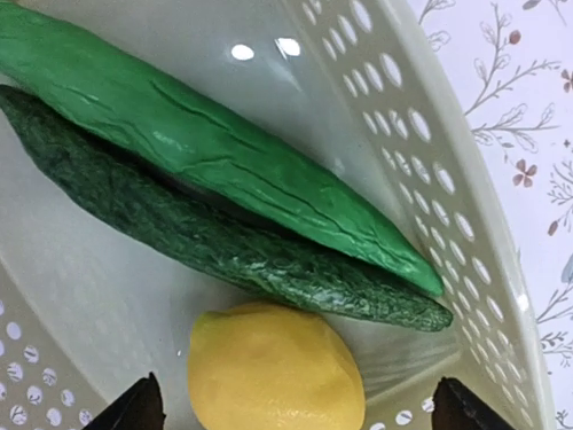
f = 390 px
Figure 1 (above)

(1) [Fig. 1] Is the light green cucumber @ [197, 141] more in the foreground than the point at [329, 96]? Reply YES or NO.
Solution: YES.
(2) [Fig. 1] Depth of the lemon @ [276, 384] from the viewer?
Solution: 12.9 cm.
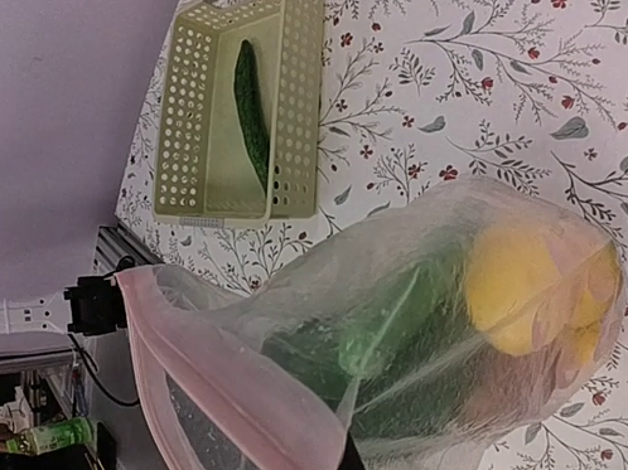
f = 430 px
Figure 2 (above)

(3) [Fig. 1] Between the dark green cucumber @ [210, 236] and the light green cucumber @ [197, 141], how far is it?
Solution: 3.4 cm.
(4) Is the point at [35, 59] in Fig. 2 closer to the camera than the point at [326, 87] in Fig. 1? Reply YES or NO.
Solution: NO.
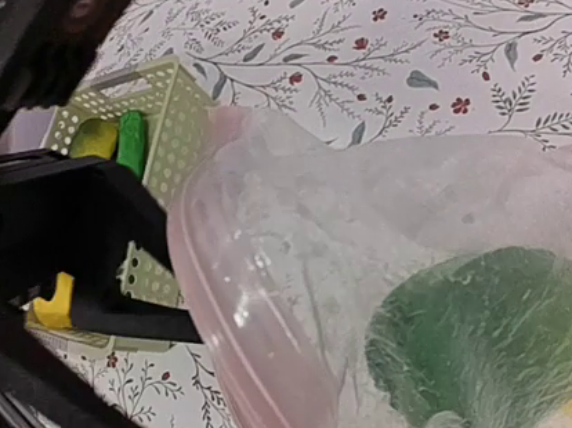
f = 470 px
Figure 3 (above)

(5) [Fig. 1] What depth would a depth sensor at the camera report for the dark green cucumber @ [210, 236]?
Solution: 13.7 cm.
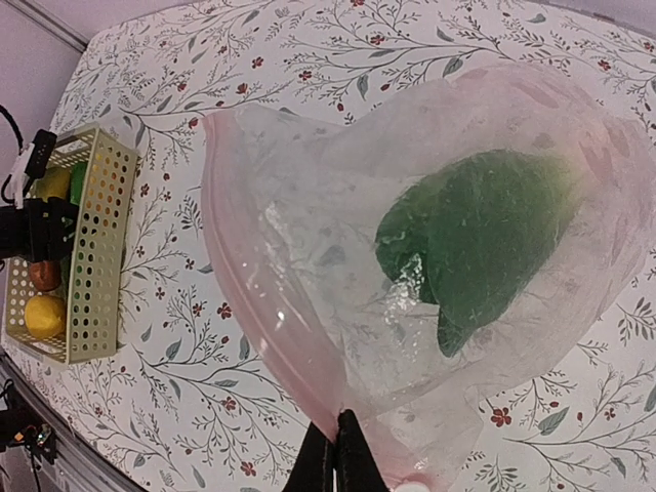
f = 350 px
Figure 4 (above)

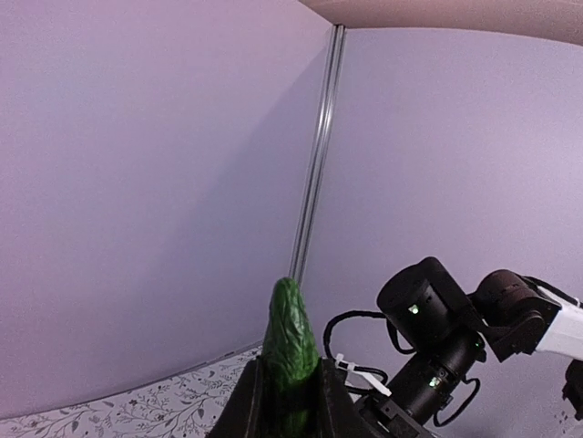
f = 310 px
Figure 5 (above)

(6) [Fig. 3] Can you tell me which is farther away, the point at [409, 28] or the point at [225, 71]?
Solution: The point at [225, 71].
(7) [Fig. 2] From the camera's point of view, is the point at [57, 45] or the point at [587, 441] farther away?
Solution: The point at [57, 45].
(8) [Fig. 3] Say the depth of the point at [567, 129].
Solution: 32.1 cm.
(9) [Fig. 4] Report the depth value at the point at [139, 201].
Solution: 39.8 cm.
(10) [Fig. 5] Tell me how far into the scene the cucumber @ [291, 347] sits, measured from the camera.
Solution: 8.2 cm.
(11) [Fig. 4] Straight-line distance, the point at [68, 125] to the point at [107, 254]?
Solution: 34.5 cm.
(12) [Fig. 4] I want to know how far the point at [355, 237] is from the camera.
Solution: 30.9 cm.
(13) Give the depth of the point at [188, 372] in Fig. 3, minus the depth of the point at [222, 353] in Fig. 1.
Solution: 28.0 cm.
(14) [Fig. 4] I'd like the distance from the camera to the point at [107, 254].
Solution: 36.7 cm.
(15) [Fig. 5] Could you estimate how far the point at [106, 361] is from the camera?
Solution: 53.6 cm.
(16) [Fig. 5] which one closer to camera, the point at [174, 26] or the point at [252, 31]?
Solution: The point at [174, 26].
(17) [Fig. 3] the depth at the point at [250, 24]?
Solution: 52.7 cm.
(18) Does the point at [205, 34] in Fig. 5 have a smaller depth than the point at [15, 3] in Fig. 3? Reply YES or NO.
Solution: NO.
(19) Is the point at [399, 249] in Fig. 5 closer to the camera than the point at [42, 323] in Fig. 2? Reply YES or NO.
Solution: NO.
